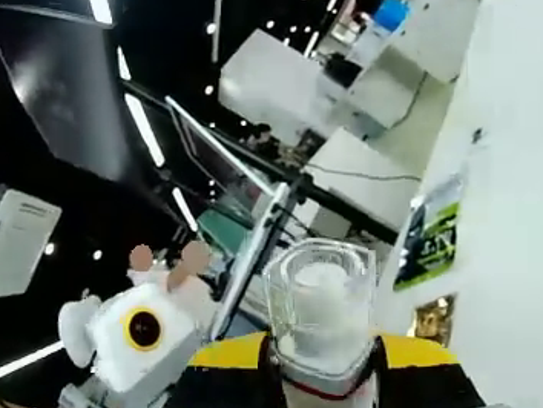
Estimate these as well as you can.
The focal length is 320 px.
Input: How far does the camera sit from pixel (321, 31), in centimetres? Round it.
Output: about 499 centimeters
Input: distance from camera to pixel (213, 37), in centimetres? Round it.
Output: about 390 centimeters
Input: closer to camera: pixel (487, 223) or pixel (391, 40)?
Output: pixel (487, 223)
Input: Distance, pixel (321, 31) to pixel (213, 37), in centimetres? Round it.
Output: about 210 centimeters
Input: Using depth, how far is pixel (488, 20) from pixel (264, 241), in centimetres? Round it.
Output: about 68 centimeters
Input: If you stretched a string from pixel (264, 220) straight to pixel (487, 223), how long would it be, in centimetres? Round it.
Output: about 31 centimeters
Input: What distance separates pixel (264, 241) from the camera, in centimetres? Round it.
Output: about 48 centimeters
